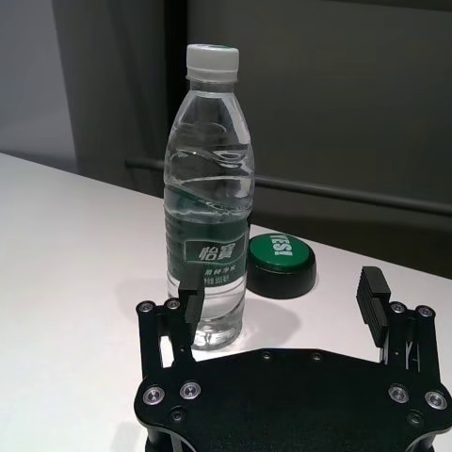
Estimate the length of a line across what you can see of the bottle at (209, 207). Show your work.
Physical span: about 21.8 cm
Edges: (209, 45), (209, 349)
Span in the image = 349 - 45 = 304 px
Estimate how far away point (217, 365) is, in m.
0.109
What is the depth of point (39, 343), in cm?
29.0
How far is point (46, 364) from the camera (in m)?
0.273
